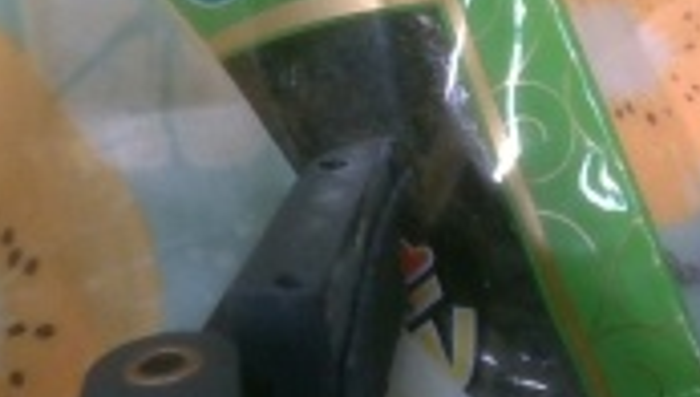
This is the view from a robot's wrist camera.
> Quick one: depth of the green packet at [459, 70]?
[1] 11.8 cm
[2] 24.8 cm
1
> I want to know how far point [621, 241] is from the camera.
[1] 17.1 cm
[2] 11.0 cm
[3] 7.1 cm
2
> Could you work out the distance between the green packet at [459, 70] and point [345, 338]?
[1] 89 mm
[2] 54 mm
2
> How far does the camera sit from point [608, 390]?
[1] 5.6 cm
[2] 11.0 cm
2
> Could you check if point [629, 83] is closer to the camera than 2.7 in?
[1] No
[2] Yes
1
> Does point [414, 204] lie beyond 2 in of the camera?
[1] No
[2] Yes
2
